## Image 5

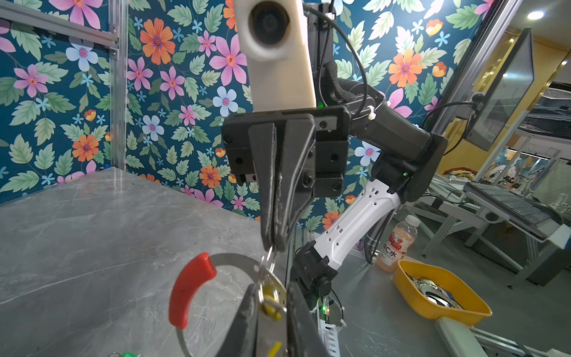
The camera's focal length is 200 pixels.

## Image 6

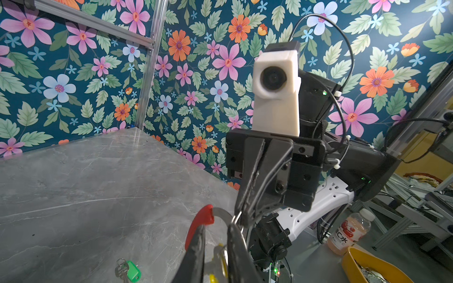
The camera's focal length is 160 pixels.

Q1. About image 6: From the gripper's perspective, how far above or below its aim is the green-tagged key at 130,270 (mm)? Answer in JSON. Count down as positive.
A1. {"down_mm": 300}

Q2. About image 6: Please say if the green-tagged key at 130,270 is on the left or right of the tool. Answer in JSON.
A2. {"result": "left"}

